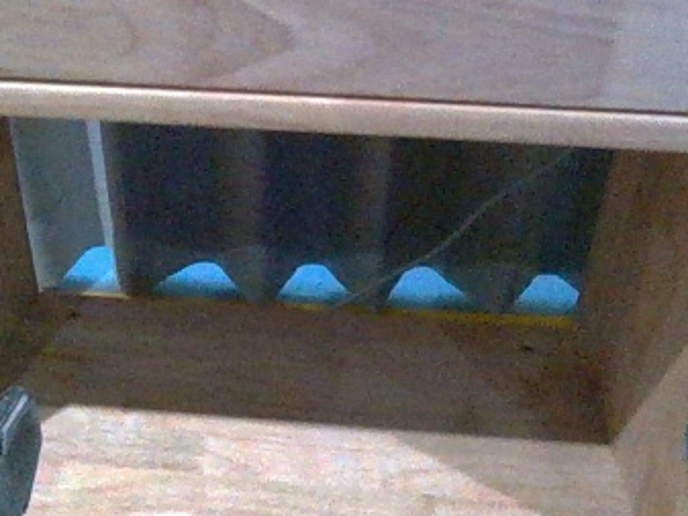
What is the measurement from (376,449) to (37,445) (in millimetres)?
608

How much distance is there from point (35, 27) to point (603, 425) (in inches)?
22.07

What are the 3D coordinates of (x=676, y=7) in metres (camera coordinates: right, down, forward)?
(0.150, -0.114, 0.378)

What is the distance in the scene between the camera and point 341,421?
71.8 cm

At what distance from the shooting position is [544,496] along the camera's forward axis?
0.66 meters

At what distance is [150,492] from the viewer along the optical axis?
0.64 metres

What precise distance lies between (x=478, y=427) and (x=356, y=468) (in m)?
0.12

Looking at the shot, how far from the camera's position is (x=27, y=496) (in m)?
0.10

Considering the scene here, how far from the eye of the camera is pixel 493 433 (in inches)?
28.03

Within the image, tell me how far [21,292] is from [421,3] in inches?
21.37

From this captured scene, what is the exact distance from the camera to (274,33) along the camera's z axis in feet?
1.28

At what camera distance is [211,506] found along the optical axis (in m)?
0.63

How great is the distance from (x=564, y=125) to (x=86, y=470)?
470mm

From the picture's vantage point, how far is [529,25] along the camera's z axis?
0.38 m

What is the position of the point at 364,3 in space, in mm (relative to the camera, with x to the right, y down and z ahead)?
(9, -119, 380)

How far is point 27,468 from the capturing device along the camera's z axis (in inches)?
3.80

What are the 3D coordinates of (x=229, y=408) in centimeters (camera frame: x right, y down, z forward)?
(-10.3, 13.5, 72.3)

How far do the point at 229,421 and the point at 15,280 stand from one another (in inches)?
9.67
